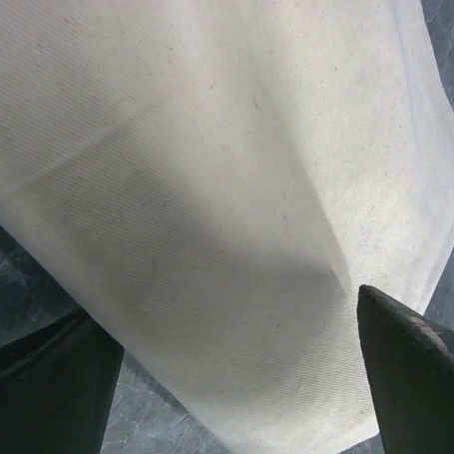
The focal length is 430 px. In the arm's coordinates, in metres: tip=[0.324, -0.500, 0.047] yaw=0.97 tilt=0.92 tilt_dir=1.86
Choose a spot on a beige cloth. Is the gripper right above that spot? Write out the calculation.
Beige cloth: pixel (209, 147)
Spot straight below the gripper: (240, 294)
Offset right in the picture ≈ -0.016 m
Offset up in the picture ≈ 0.050 m
Picture right, in the arm's axes = (cos(yaw), sin(yaw)) = (cos(0.97), sin(0.97)) = (0.565, 0.825)
Picture up, in the arm's axes = (-sin(yaw), cos(yaw)) = (-0.825, 0.565)
Move = offset right · picture right + offset up · picture up = -0.016 · (0.565, 0.825) + 0.050 · (-0.825, 0.565) = (-0.050, 0.015) m
Target = tip + move = (0.324, -0.500) + (-0.050, 0.015) = (0.274, -0.485) m
Distance to move = √((-0.050)² + 0.015²) = 0.052 m
Lined up (within 0.02 m)? 0.052 ≥ 0.02, so no
